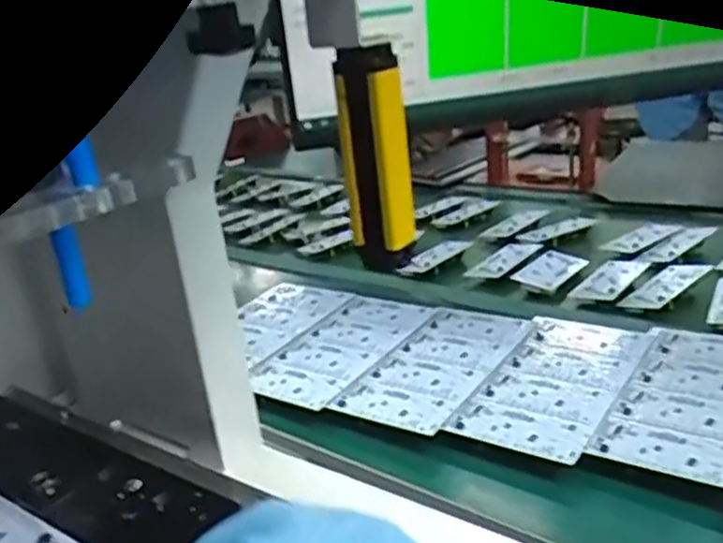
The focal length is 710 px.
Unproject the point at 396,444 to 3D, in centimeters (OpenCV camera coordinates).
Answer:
(3.0, 14.6, 60.0)

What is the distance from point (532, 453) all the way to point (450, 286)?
1.001 feet

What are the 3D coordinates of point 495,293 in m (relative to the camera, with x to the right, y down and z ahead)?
(0.152, 0.025, 0.802)

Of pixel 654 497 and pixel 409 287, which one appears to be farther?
pixel 409 287

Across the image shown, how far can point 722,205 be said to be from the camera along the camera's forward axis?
1.074 metres

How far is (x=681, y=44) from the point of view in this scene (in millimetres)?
385

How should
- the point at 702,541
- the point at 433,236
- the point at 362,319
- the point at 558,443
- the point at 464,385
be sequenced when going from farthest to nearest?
the point at 433,236 → the point at 362,319 → the point at 464,385 → the point at 558,443 → the point at 702,541

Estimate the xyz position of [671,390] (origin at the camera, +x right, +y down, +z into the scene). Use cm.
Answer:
(27.0, 10.4, 61.6)

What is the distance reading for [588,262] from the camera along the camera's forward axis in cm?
84.5

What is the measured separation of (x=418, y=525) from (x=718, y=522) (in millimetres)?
209

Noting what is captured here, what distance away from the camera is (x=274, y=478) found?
0.553 metres

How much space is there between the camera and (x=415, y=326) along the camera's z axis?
0.730 metres

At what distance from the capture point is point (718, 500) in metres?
0.503

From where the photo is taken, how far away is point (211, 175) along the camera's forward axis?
481 millimetres

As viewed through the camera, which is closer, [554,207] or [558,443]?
[558,443]

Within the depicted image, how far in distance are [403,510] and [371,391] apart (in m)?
0.152

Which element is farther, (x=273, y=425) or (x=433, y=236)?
(x=433, y=236)

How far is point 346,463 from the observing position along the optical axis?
593 mm

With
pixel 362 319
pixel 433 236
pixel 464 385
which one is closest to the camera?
pixel 464 385

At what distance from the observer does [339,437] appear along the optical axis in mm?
616

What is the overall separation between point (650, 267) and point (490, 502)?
451mm

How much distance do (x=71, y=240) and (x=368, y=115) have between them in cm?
14.9

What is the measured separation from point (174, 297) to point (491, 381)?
0.953 feet
